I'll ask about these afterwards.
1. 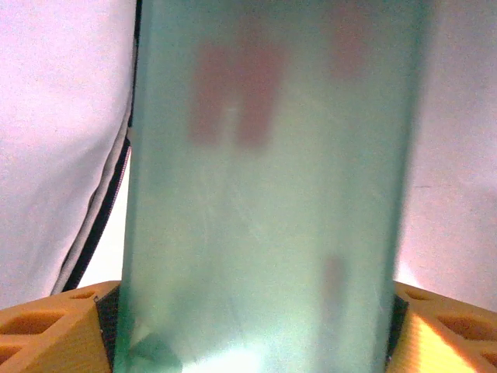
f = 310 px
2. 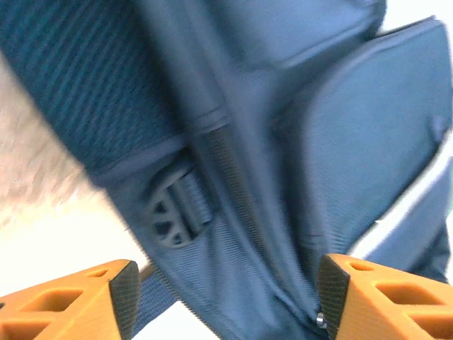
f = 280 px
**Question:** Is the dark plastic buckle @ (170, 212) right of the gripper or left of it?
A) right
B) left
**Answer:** B)

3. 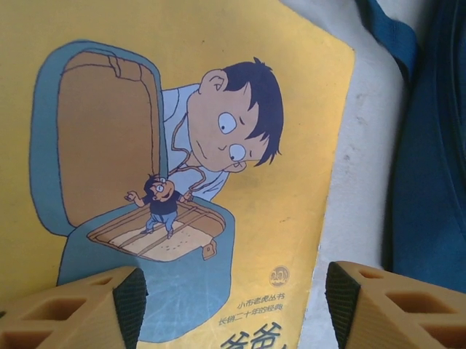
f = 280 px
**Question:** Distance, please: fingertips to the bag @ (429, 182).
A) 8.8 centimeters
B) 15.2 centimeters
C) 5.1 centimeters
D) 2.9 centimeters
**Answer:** B)

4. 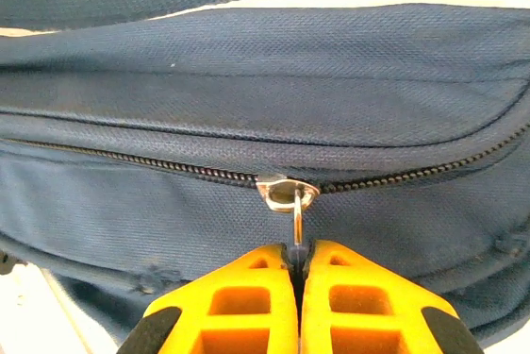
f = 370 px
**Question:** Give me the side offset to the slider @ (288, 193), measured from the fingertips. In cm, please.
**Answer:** 0.4 centimeters left

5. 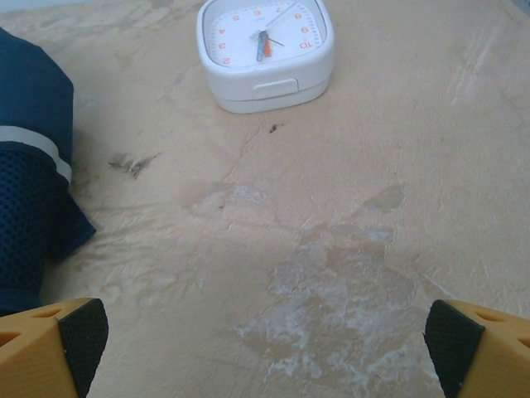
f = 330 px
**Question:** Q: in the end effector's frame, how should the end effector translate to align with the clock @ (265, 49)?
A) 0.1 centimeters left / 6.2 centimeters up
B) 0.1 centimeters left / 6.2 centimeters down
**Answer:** A)

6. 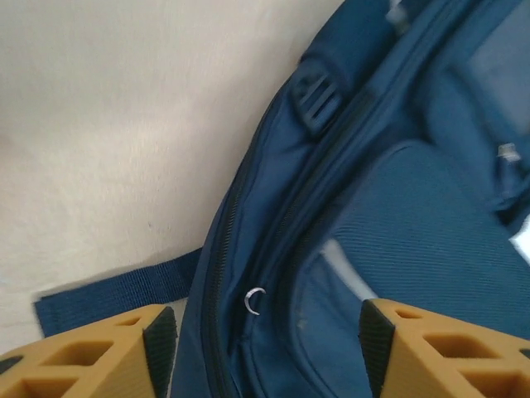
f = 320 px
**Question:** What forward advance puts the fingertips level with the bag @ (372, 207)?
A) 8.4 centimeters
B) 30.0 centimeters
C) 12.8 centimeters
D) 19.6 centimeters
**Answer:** A)

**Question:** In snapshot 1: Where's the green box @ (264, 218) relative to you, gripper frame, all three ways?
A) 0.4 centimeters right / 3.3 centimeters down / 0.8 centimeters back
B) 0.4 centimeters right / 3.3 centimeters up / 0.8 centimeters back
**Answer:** B)

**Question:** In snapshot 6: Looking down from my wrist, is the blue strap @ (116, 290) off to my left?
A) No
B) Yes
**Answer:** B)

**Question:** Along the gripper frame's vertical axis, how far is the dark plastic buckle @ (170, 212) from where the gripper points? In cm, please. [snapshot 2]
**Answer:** 0.5 centimeters up

